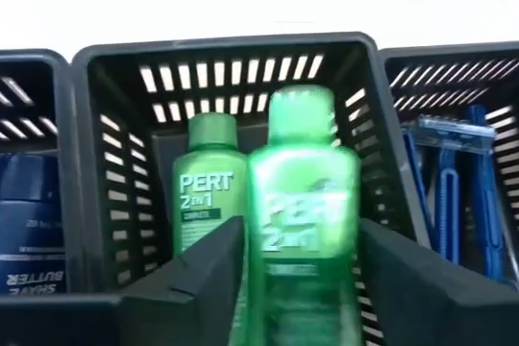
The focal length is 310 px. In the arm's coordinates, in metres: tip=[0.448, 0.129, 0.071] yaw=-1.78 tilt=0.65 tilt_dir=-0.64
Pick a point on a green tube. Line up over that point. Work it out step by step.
Green tube: pixel (206, 192)
Where the gripper would land: (300, 230)
Error right in the picture: about -0.030 m
Error up in the picture: about 0.017 m
Picture right, in the arm's axes = (cos(yaw), sin(yaw)) = (cos(-1.78), sin(-1.78)) = (-0.208, -0.978)
Picture up, in the arm's axes = (-sin(yaw), cos(yaw)) = (0.978, -0.208)
Move = error right * picture right + error up * picture up = -0.030 * (-0.208, -0.978) + 0.017 * (0.978, -0.208) = (0.023, 0.026) m
New position = tip + move = (0.448, 0.129) + (0.023, 0.026) = (0.471, 0.155) m
Distance to move = sqrt(0.023^2 + 0.026^2) = 0.035 m
Lined up to begin with (within 0.02 m)? 0.035 >= 0.02, so no
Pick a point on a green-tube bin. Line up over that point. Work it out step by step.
Green-tube bin: pixel (106, 78)
Where the gripper would land: (300, 230)
Error right in the picture: about -0.071 m
Error up in the picture: about 0.055 m
Picture right, in the arm's axes = (cos(yaw), sin(yaw)) = (cos(-1.78), sin(-1.78)) = (-0.208, -0.978)
Picture up, in the arm's axes = (-sin(yaw), cos(yaw)) = (0.978, -0.208)
Move = error right * picture right + error up * picture up = -0.071 * (-0.208, -0.978) + 0.055 * (0.978, -0.208) = (0.069, 0.058) m
New position = tip + move = (0.448, 0.129) + (0.069, 0.058) = (0.517, 0.187) m
Distance to move = sqrt(0.069^2 + 0.058^2) = 0.090 m
Lined up to begin with (within 0.02 m)? 0.090 >= 0.02, so no
